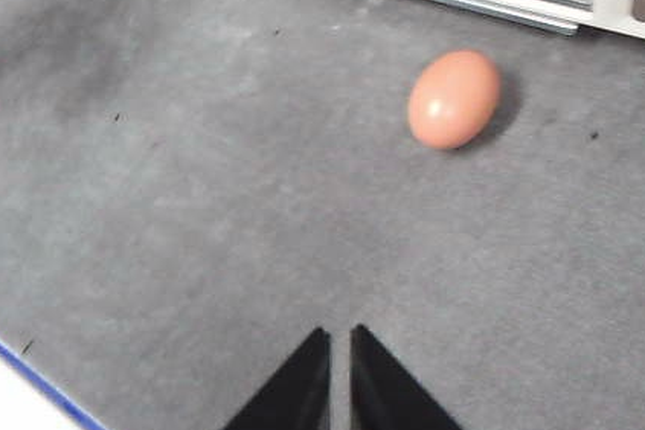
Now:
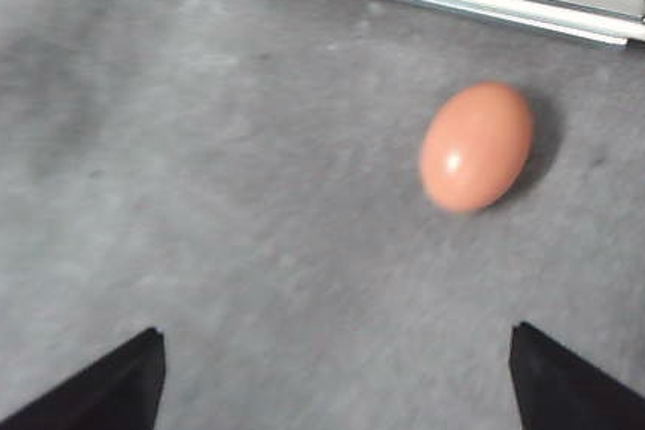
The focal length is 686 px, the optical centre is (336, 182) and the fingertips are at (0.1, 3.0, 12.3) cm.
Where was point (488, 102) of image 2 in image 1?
[466, 63]
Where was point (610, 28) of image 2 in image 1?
[564, 14]
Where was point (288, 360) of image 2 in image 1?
[283, 264]
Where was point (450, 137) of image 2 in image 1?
[433, 89]
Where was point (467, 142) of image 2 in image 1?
[446, 93]
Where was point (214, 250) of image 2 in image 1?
[222, 180]
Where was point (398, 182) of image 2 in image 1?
[385, 131]
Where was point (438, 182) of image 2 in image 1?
[420, 124]
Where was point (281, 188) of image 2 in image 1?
[284, 133]
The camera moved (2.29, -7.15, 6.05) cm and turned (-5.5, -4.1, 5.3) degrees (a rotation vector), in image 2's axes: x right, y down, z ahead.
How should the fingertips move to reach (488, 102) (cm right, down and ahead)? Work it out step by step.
Same point in image 1: (466, 63)
Lens distortion: small
Without the rotation = (466, 63) rotated by (5.5, 4.1, -5.3) degrees = (506, -23)
Shift in y = -23 - 102 = -125 px
Pixels from centre = -23 - 182 = -205 px
Depth = (focal length * move down - pixels from centre * move ahead) / shift = (686 * (-7.15) - (-205) * 6.05) / (-125) = (-4904.9 - (-1240.25)) / (-125) = -3664.65 / (-125) = 29.3 cm
Right of the camera = (x - centre x) * depth / focal length = (488 - 336) * 29.3 / 686 = 6.5 cm
Down from the camera = (y - centre y) * depth / focal length = (102 - 182) * 29.3 / 686 = -3.4 cm
Offset = (right, down, depth) - fingertips = (6.5, -3.4, 29.3) - (0.1, 3.0, 12.3) = (6.4, -6.4, 17.0) cm
Would closing now pinch that exact spot? no
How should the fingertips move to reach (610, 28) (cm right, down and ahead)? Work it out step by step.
Same point in image 1: (564, 14)
Lens distortion: small
Without the rotation = (564, 14) rotated by (5.5, 4.1, -5.3) degrees = (607, -87)
Shift in y = -87 - 28 = -115 px
Pixels from centre = -87 - 182 = -269 px
Depth = (focal length * move down - pixels from centre * move ahead) / shift = (686 * (-7.15) - (-269) * 6.05) / (-115) = (-4904.9 - (-1627.45)) / (-115) = -3277.45 / (-115) = 28.5 cm
Right of the camera = (x - centre x) * depth / focal length = (610 - 336) * 28.5 / 686 = 11.4 cm
Down from the camera = (y - centre y) * depth / focal length = (28 - 182) * 28.5 / 686 = -6.4 cm
Offset = (right, down, depth) - fingertips = (11.4, -6.4, 28.5) - (0.1, 3.0, 12.3) = (11.3, -9.4, 16.2) cm
Would closing now pinch that exact spot? no
